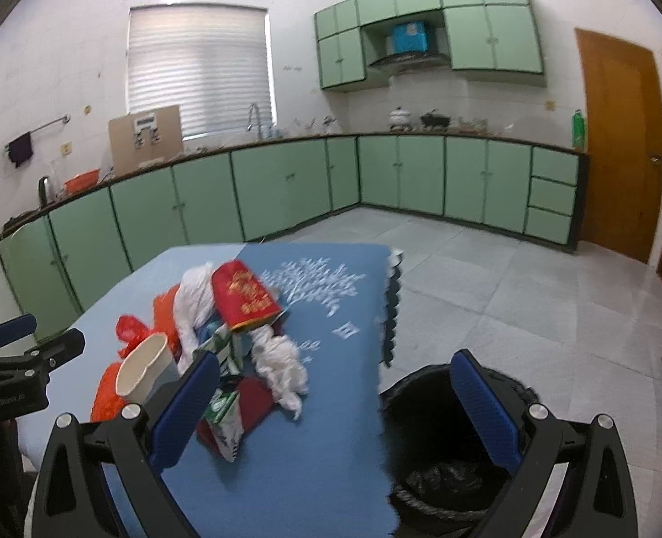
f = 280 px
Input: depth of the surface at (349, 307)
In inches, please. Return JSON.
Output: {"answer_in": 15.2}
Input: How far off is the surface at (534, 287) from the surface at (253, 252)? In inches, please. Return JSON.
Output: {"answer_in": 55.2}
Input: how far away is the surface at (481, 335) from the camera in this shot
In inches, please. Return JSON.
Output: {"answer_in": 38.3}
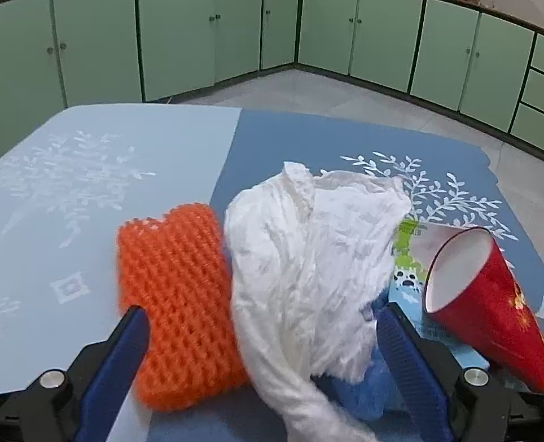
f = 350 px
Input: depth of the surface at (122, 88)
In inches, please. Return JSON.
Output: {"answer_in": 58.5}
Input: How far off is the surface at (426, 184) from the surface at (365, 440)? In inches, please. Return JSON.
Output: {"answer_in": 10.2}
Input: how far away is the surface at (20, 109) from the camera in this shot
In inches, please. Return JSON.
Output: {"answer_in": 43.8}
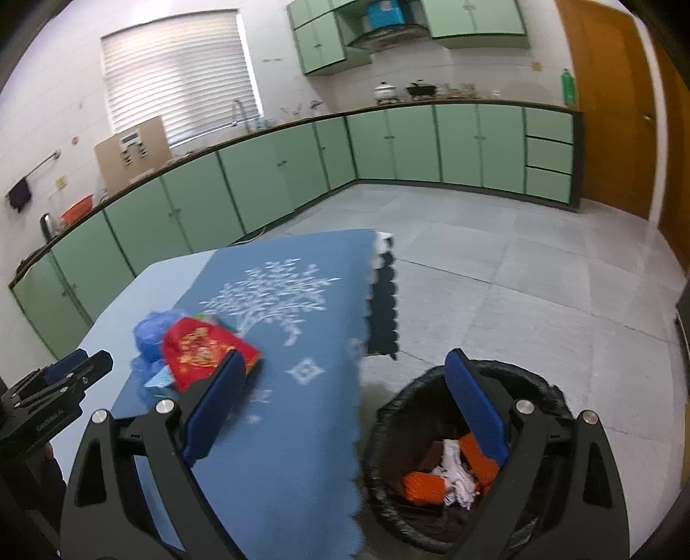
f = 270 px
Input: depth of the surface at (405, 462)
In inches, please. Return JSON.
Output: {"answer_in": 15.6}
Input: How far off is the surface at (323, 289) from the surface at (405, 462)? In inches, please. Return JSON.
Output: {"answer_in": 14.1}
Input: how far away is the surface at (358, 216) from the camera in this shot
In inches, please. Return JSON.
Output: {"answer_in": 72.1}
